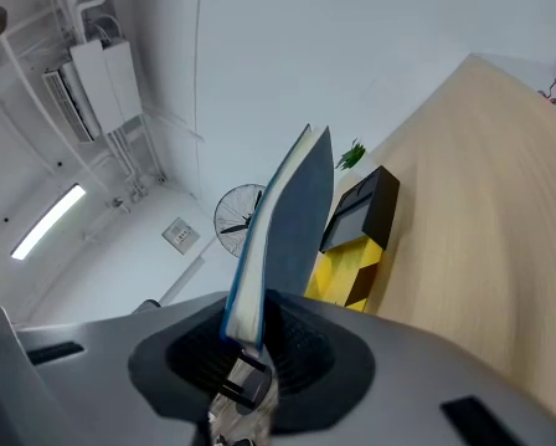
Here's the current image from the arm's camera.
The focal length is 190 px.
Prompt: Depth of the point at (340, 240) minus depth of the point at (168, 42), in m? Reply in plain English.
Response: That's about -0.435 meters.

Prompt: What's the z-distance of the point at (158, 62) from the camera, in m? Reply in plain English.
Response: Depth: 1.145 meters.

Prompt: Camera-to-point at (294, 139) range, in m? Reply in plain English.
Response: Around 1.174 meters.

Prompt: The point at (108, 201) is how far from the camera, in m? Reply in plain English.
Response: About 2.350 meters from the camera.

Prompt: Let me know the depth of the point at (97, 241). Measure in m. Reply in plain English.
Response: Depth: 2.380 meters.

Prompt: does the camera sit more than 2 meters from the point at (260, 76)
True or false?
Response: False.

